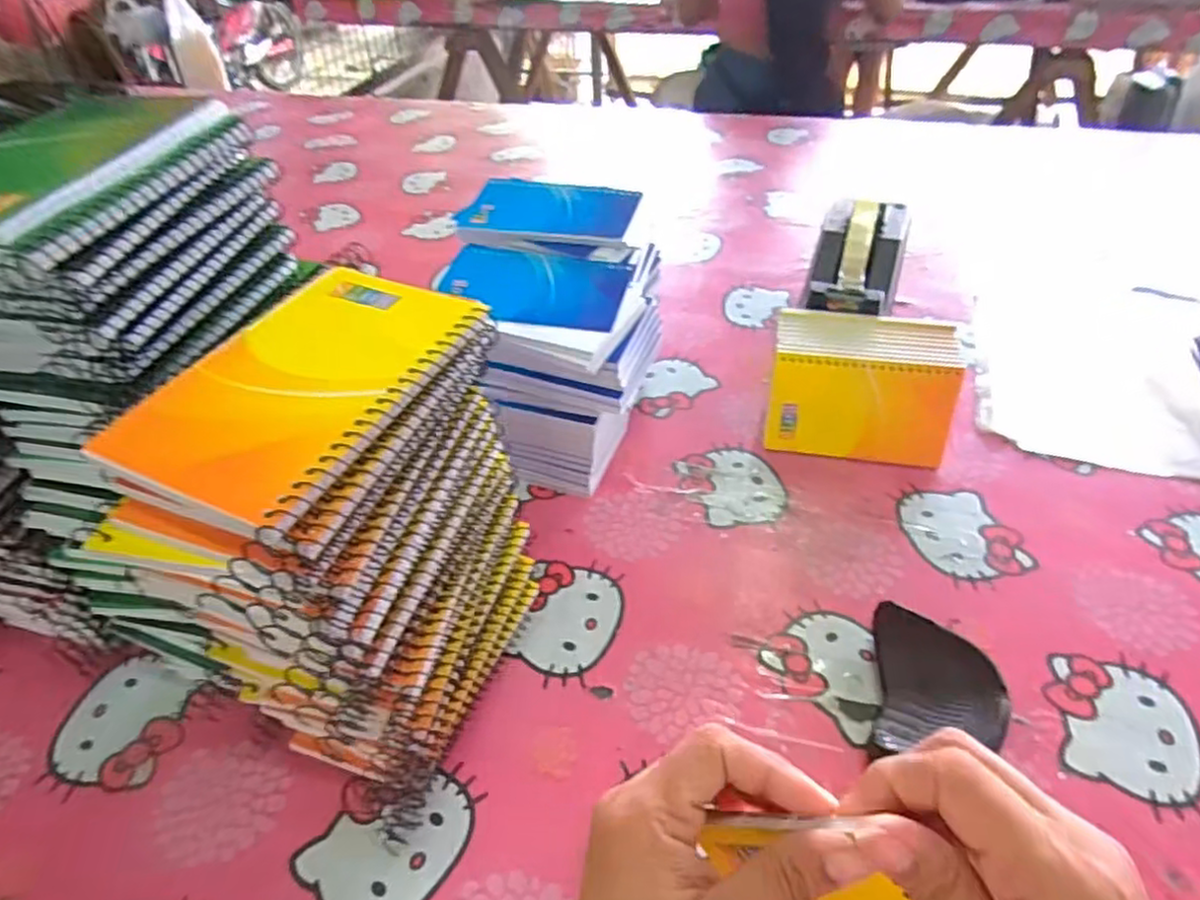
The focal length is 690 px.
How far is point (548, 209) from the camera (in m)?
0.528
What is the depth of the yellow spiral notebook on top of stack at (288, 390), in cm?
26.6
